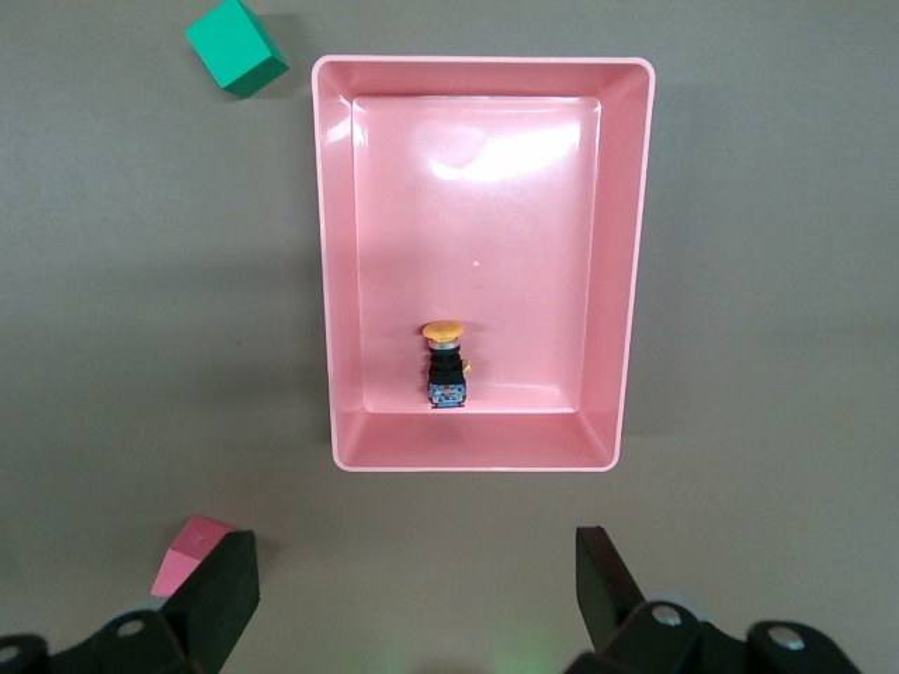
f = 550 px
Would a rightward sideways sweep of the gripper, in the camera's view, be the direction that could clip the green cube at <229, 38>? no
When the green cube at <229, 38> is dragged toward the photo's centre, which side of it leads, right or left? right
